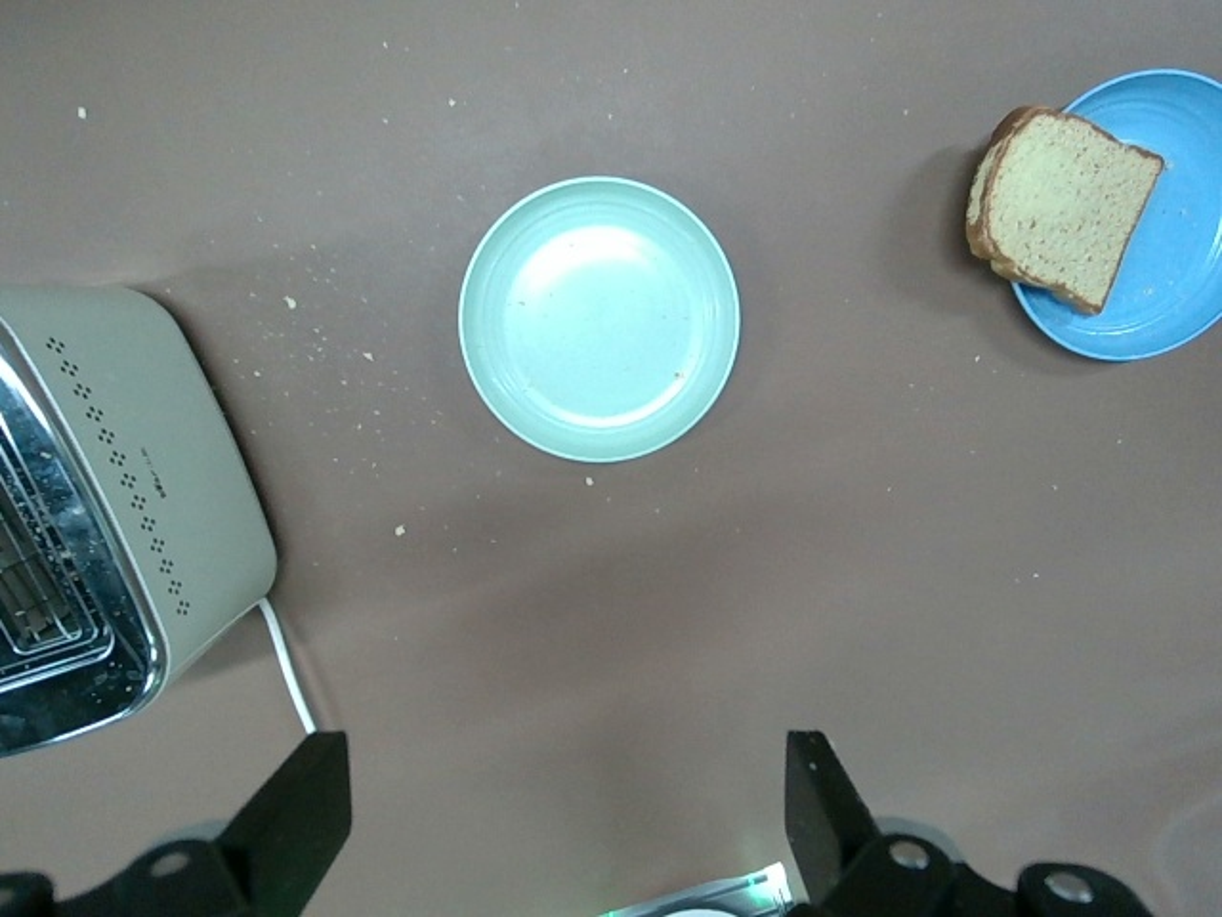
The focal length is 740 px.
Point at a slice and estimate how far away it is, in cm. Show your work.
Pixel: (1064, 201)
Opposite edges: (1020, 281), (1090, 122)
Apparent span = √((1090 − 1020)² + (281 − 122)²) = 174 px
Real span ≈ 11.0 cm
Depth = focal length × real span ÷ apparent span = 740 × 11.0 ÷ 174 = 46.8 cm
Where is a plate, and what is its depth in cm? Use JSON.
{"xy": [1169, 268], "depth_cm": 54.8}
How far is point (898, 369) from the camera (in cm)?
56.3
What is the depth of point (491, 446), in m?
0.561
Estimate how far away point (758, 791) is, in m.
0.640
